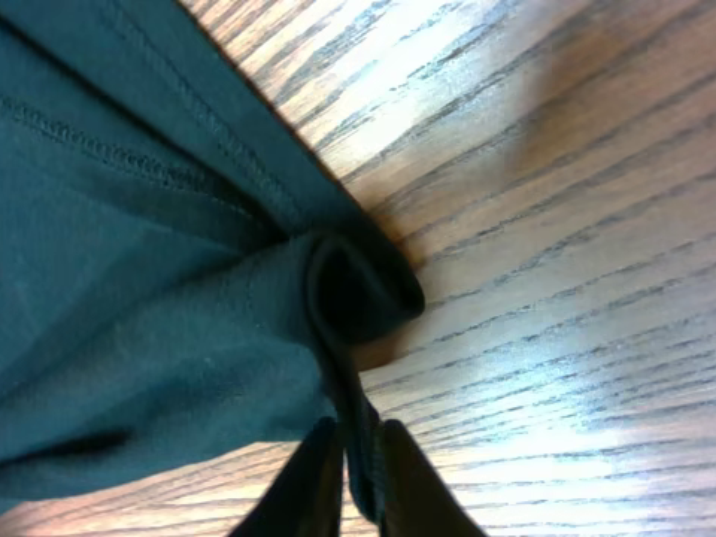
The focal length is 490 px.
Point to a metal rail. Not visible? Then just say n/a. n/a
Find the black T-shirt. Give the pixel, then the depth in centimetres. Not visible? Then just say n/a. (346, 299), 12.9cm
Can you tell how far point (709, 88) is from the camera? 9.2cm
